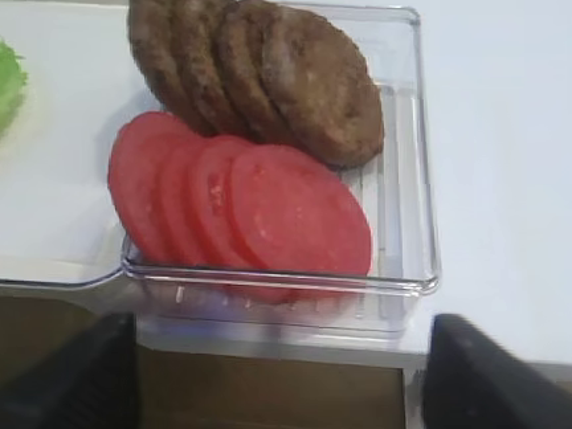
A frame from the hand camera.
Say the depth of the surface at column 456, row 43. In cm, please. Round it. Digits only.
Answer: 44
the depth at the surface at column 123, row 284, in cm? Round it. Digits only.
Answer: 30
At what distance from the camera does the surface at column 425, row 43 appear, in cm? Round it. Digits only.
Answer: 43
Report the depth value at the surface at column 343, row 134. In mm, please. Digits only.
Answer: 334
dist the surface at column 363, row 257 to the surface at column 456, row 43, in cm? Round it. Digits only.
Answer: 20
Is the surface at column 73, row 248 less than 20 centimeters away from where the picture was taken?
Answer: No.
